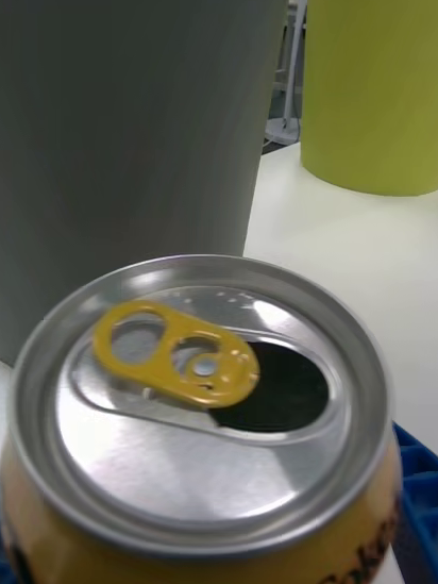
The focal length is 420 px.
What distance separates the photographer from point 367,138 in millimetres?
373

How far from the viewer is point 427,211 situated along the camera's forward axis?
15.07 inches

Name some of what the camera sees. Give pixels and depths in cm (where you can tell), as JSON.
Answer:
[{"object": "green bin", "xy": [390, 73], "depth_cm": 33.0}, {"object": "can", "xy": [199, 426]}, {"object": "gray bin", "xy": [114, 105], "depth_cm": 12.4}]

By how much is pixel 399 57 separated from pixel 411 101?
3.7cm

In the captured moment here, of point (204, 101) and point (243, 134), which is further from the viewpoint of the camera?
point (243, 134)

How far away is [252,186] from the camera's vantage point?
0.199 meters

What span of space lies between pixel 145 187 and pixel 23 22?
5.8 cm

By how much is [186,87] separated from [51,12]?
43 millimetres

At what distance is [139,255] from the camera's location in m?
0.167

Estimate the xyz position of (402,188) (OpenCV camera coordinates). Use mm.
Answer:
(178, -100, 399)

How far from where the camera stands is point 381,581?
0.493 feet

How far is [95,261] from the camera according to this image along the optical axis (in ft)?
0.531

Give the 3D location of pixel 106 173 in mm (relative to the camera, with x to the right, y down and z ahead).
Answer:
(-37, -39, 138)

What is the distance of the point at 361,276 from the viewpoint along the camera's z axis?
298mm

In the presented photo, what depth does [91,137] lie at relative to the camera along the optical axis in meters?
0.128

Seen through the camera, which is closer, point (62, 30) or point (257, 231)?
point (62, 30)

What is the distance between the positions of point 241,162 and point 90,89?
7.2 centimetres

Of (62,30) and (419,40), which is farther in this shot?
(419,40)
